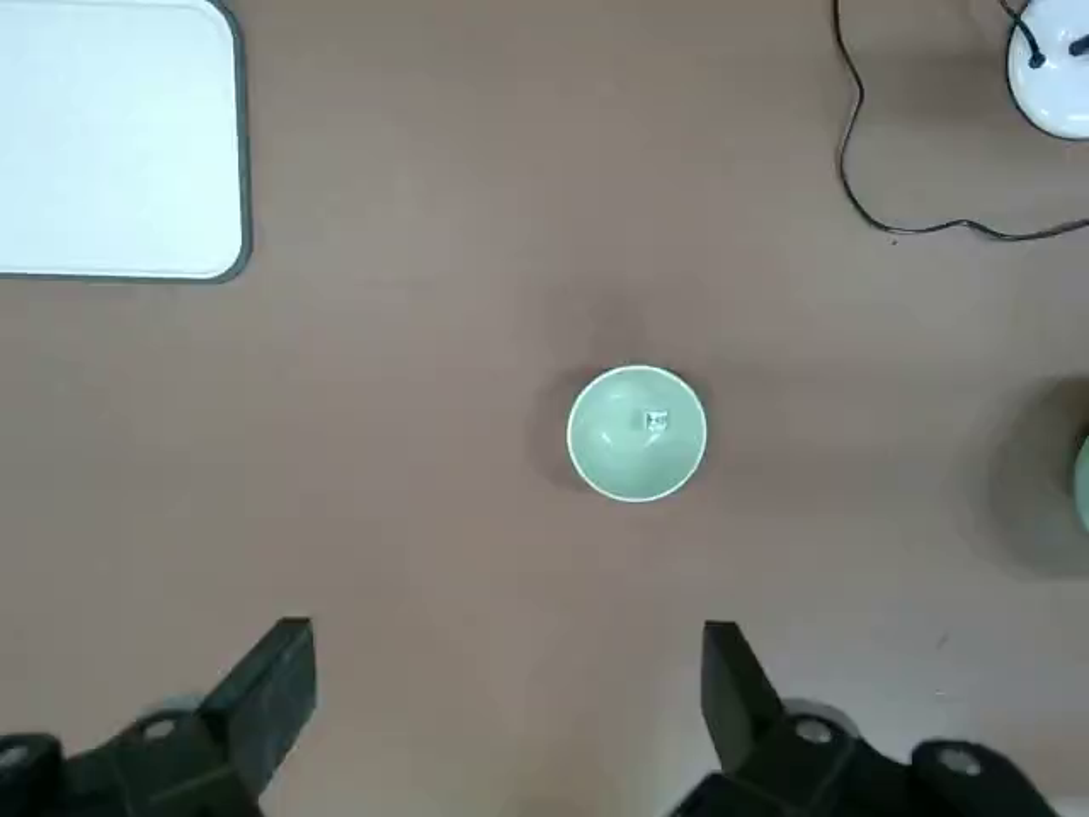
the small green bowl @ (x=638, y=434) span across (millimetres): 124
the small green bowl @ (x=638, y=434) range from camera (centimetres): 61.4
